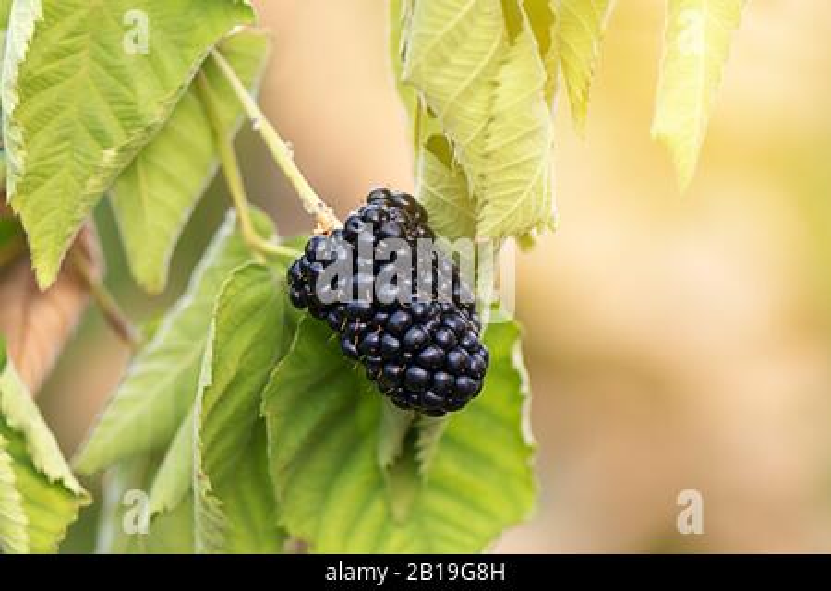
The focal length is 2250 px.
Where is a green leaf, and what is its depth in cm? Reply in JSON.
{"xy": [239, 416], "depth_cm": 28.6}
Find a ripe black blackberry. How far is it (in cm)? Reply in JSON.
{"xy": [396, 305], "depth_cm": 26.7}
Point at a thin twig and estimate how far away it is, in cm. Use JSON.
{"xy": [237, 178], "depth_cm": 30.5}
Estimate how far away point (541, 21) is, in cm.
26.3
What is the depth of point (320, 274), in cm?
27.0
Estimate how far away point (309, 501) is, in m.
0.308
